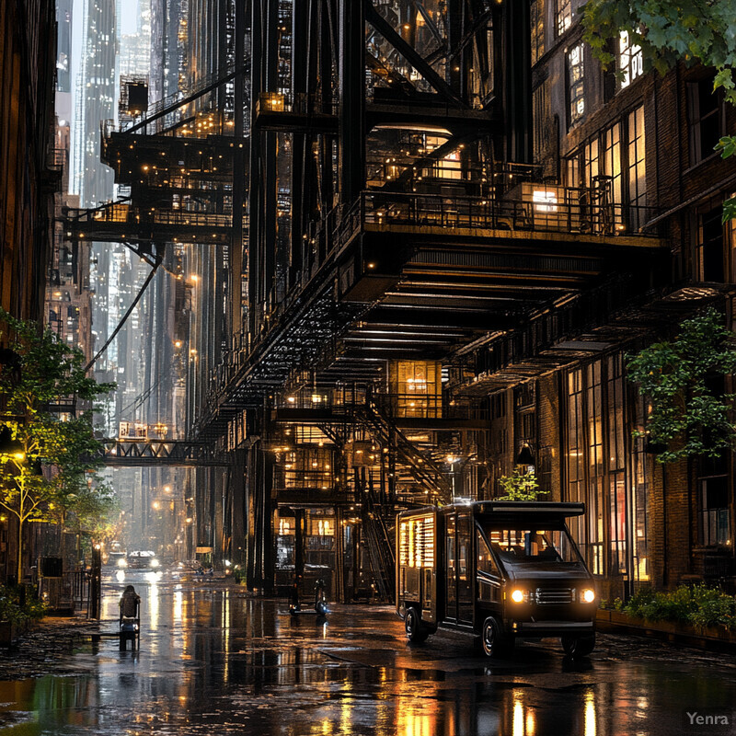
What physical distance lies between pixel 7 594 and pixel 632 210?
20.5 metres

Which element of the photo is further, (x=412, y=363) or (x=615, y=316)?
(x=412, y=363)

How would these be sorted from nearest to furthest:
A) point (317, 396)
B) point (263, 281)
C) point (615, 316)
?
1. point (615, 316)
2. point (263, 281)
3. point (317, 396)

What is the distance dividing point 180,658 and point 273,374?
31380mm

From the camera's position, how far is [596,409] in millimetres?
36438

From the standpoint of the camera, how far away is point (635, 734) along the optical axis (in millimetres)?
12539

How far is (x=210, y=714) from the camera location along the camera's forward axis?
14062mm

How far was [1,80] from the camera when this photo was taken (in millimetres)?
35469

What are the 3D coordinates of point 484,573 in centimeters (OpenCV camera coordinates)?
(226, 400, 2256)

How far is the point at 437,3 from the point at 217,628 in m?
43.8

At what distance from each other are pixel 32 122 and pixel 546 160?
21.9 meters

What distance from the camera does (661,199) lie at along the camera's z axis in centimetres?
3241

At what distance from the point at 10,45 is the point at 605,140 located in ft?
64.5

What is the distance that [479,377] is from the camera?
136 ft

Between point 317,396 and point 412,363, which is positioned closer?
point 412,363

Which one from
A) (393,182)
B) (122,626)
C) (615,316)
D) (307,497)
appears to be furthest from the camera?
(307,497)

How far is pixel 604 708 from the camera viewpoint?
14.5 meters

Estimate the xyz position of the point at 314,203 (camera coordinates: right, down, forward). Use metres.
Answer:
(-2.00, -6.11, 43.16)

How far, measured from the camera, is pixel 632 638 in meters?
27.6

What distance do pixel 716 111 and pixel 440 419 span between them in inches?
752

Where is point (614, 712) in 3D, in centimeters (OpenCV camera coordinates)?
(301, 421, 1416)

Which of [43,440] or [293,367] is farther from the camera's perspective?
[293,367]

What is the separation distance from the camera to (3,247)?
3738 cm
